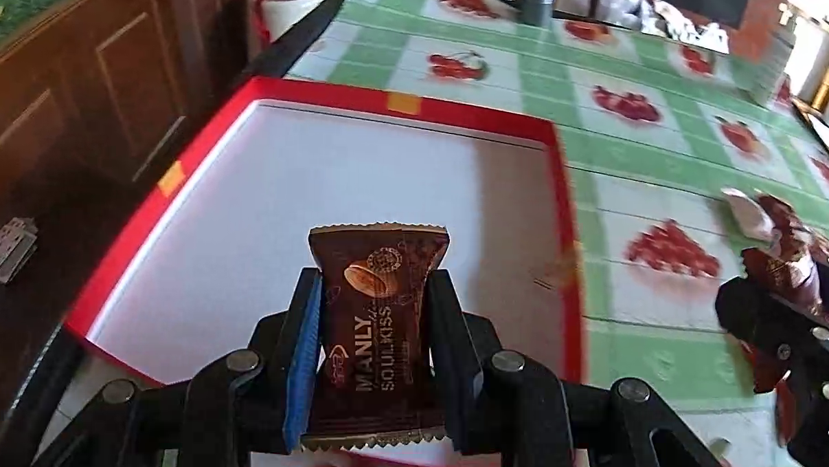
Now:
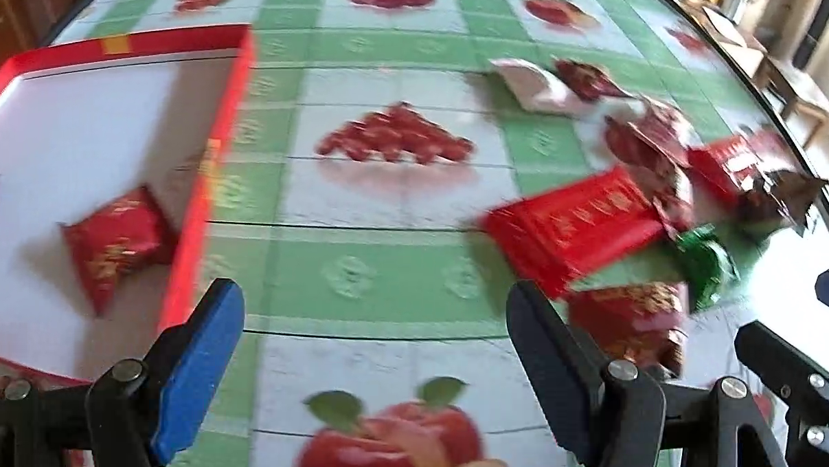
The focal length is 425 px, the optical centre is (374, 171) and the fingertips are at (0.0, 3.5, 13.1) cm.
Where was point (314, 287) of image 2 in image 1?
[642, 371]
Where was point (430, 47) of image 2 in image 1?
[672, 167]
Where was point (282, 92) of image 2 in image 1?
[580, 193]
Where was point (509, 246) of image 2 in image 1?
[750, 346]
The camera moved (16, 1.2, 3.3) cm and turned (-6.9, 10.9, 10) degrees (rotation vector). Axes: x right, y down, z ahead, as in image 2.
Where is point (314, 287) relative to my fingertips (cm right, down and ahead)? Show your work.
Match in image 1: (642, 371)
Lens distortion: too large to triangulate
Estimated depth ≈ 19.4 cm
Right of the camera ≈ -2.9 cm
Down from the camera ≈ 5.4 cm
From the fingertips = (right, down, depth) − fingertips = (-2.9, 5.4, 19.4) − (0.0, 3.5, 13.1) = (-2.9, 1.9, 6.3) cm
Would the fingertips close on that exact spot? no
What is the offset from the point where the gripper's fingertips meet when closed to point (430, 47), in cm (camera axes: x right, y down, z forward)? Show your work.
Match in image 1: (672, 167)
Lens distortion: too large to triangulate
Estimated depth ≈ 33.3 cm
Right of the camera ≈ 4.6 cm
Down from the camera ≈ -10.1 cm
From the fingertips = (right, down, depth) − fingertips = (4.6, -10.1, 33.3) − (0.0, 3.5, 13.1) = (4.6, -13.6, 20.2) cm
Would the fingertips close on that exact spot? no
